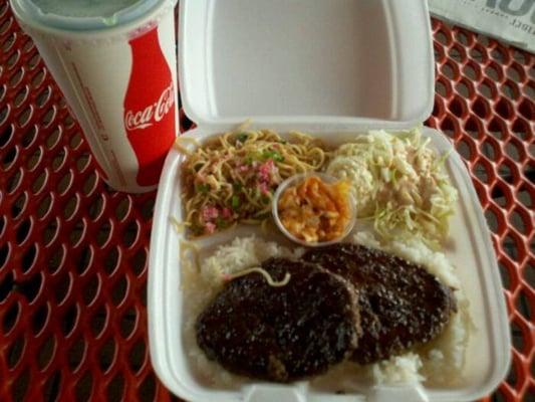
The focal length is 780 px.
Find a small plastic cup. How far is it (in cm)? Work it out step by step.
Pixel: (296, 182)
Edge pixels: (275, 191), (350, 230)
Size in the image = √((350 - 275)² + (230 - 191)²) = 85 px
Actual size ≈ 6.3 cm
Depth = focal length · actual size / size in the image = 780 · 6.3 / 85 = 57.8 cm
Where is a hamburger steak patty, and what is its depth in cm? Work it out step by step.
Pixel: (280, 323)
Edge pixels: (198, 335), (356, 311)
Size in the image = √((356 - 198)² + (335 - 311)²) = 160 px
Actual size ≈ 10.3 cm
Depth = focal length · actual size / size in the image = 780 · 10.3 / 160 = 50.2 cm
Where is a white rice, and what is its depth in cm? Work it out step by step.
Pixel: (345, 373)
Edge pixels: (185, 294), (466, 339)
Size in the image = √((466 - 185)² + (339 - 294)²) = 285 px
Actual size ≈ 18.9 cm
Depth = focal length · actual size / size in the image = 780 · 18.9 / 285 = 51.7 cm
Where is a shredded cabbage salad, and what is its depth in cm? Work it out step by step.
Pixel: (397, 184)
Edge pixels: (347, 143), (448, 228)
Size in the image = √((448 - 347)² + (228 - 143)²) = 132 px
Actual size ≈ 9.8 cm
Depth = focal length · actual size / size in the image = 780 · 9.8 / 132 = 57.9 cm
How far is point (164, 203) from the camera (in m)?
0.56
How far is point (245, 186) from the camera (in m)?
0.59
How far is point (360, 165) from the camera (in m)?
0.57
